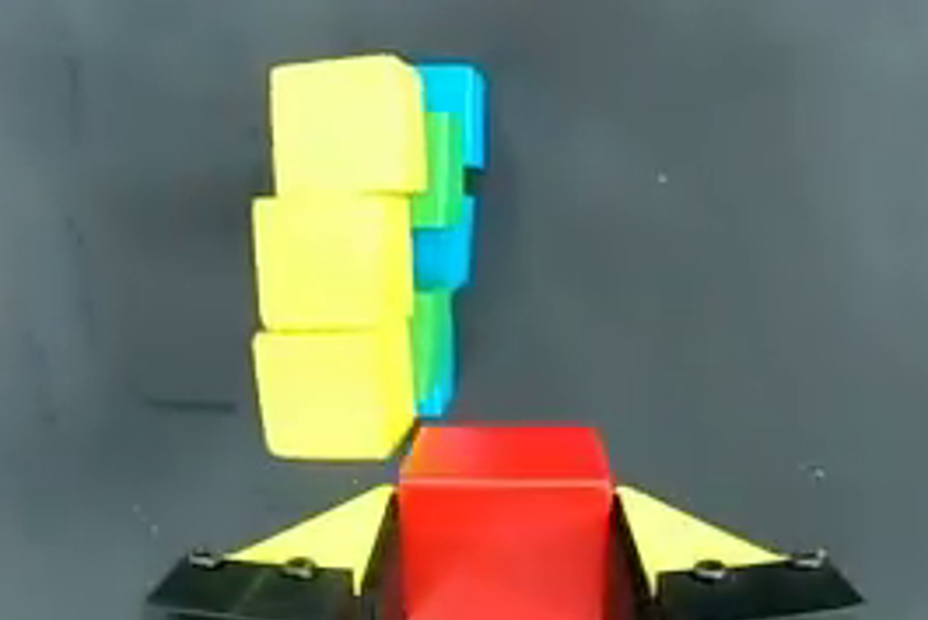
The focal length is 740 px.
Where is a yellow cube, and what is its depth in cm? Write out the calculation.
Location: (348, 113)
Endpoints: (348, 61), (348, 190)
Size in the image = 190 - 61 = 129 px
Real size ≈ 2.9 cm
Distance = focal length × real size / size in the image = 740 × 2.9 / 129 = 16.6 cm
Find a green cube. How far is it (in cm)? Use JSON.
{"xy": [435, 204], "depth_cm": 19.0}
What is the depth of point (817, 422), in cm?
24.0
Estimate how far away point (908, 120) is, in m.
0.235
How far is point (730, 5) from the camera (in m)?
0.240
